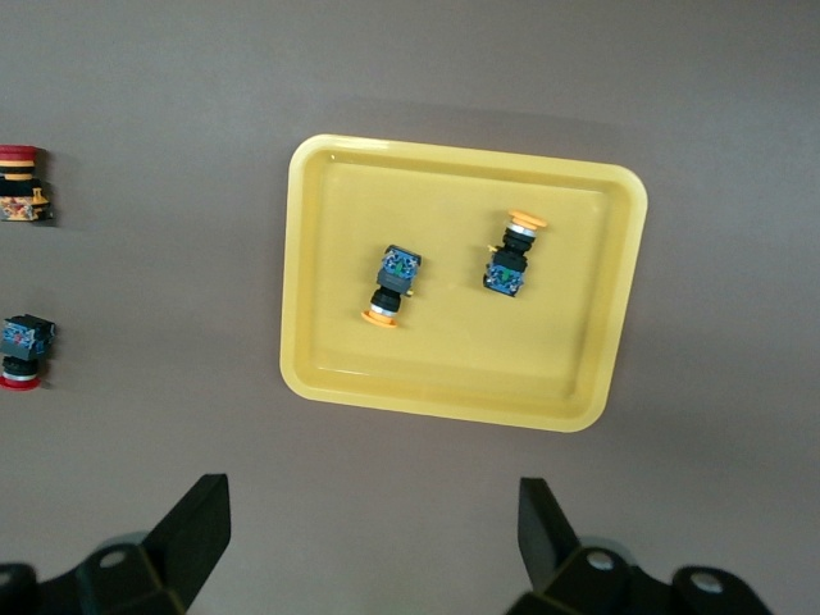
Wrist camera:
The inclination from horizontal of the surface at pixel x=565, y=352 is 1°.
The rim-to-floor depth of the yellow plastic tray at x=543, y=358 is 2.9 cm.
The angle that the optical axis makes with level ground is 76°.
